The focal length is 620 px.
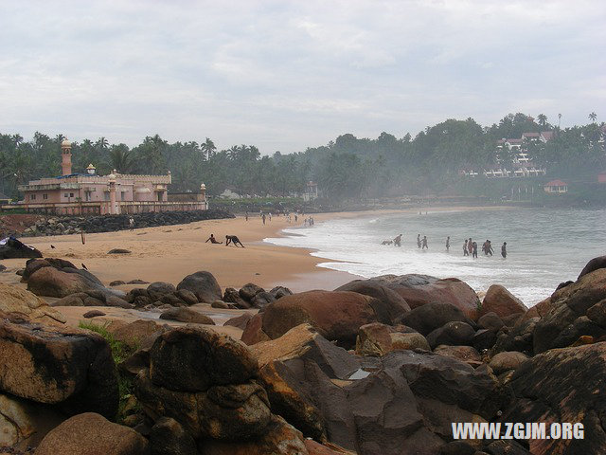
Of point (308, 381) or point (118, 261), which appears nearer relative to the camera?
point (308, 381)

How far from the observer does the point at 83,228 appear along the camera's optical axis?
5306 cm

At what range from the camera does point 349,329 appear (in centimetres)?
891

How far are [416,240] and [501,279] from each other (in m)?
26.8

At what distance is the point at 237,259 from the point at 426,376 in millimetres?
22770

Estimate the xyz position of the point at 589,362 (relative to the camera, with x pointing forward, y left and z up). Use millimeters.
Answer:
(5703, -2653, -1250)

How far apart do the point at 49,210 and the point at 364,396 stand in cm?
5961

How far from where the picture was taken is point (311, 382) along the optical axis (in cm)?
610

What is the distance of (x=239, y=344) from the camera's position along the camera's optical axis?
513 centimetres

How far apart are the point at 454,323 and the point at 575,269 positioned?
69.4 feet

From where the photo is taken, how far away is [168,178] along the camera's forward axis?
7981cm

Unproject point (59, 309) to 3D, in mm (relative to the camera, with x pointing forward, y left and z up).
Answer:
(10562, 4182, -1405)

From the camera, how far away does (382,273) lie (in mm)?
25375

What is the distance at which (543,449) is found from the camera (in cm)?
540

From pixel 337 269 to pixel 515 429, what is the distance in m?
20.9

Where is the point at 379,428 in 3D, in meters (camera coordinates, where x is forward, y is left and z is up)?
(5.76, -0.71, -1.88)

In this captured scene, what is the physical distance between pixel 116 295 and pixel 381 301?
285 inches

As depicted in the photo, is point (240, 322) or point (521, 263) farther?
point (521, 263)

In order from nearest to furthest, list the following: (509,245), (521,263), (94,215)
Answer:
(521,263) < (509,245) < (94,215)

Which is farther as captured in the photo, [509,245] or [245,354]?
[509,245]

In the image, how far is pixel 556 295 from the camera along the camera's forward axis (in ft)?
29.7

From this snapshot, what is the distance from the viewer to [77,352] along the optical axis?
5.22 metres

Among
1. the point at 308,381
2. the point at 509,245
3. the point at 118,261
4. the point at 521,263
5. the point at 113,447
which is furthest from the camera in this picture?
the point at 509,245
